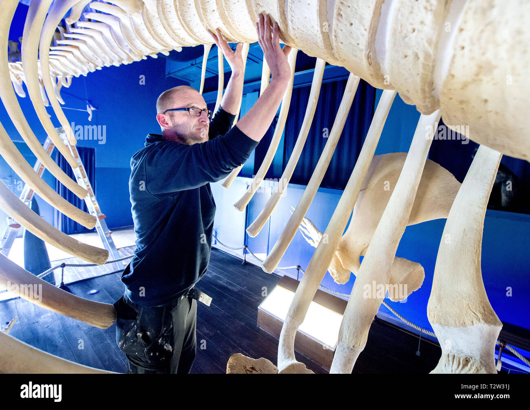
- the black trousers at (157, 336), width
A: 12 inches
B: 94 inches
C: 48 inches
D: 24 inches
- A
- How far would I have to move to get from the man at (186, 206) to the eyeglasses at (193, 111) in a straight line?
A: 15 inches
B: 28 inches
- A
